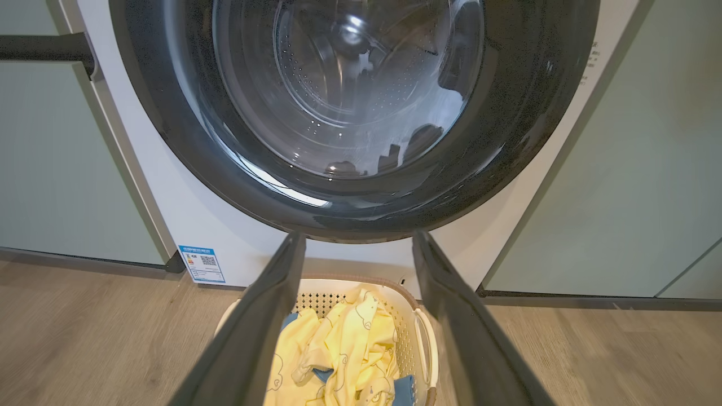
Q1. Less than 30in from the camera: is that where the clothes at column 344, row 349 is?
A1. Yep

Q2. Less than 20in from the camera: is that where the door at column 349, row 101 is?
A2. Yep

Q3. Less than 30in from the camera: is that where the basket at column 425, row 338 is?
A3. Yep

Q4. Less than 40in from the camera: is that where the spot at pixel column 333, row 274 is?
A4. Yep

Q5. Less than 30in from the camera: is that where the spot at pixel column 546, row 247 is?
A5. Yep

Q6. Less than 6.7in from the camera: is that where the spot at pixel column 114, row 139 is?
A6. Nope

